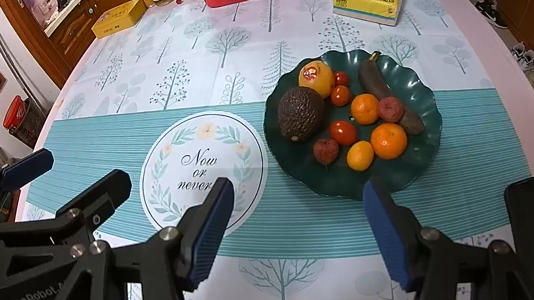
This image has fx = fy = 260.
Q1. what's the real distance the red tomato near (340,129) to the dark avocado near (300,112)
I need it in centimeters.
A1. Roughly 5.4 cm

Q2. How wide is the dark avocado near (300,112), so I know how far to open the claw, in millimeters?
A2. Roughly 58 mm

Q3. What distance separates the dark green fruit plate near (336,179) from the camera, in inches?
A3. Roughly 11.9 in

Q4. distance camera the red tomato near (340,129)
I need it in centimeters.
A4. Roughly 31.6 cm

